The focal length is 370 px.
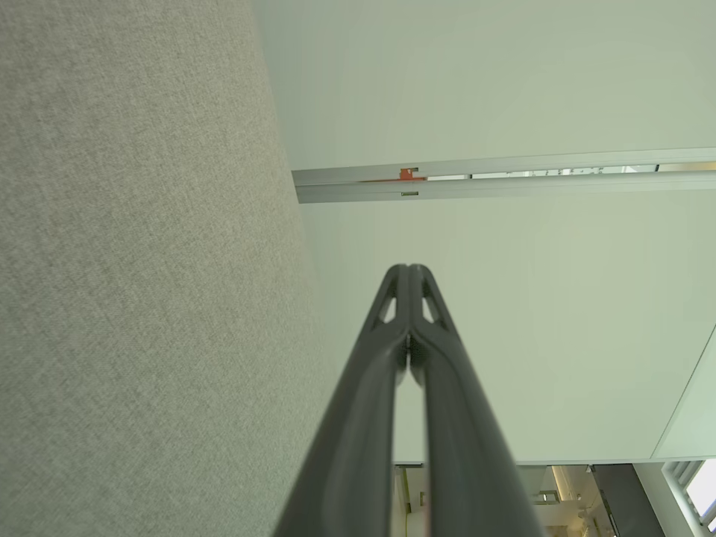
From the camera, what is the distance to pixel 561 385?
38.06 inches

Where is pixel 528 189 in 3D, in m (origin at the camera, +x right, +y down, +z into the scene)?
(0.344, -0.161, 0.695)

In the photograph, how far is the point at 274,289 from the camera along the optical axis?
1.147 feet

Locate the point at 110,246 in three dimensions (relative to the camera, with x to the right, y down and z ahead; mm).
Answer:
(-116, -11, 181)

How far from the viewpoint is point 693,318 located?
80.8cm

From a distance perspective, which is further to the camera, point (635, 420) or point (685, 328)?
point (635, 420)

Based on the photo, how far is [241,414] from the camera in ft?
0.95

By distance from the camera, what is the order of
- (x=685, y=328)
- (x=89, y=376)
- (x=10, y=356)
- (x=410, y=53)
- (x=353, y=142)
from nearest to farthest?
(x=10, y=356), (x=89, y=376), (x=410, y=53), (x=353, y=142), (x=685, y=328)

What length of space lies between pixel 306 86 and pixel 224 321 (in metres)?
0.54

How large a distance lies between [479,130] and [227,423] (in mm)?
616

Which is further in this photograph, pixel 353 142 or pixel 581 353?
pixel 581 353

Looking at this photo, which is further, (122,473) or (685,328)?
(685,328)

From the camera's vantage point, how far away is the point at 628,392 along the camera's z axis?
957 mm

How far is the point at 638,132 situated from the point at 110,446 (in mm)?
836

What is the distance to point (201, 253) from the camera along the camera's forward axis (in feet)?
0.81

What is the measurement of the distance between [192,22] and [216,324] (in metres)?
0.20

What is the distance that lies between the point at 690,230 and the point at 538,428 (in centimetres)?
70.7

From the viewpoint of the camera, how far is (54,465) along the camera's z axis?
157 mm

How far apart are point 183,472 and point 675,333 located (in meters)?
1.10

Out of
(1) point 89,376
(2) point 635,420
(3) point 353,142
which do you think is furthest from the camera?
(2) point 635,420

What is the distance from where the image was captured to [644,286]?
2.544ft

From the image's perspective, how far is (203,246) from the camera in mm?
247

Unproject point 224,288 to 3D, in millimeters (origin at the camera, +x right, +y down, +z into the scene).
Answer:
(-94, 14, 271)
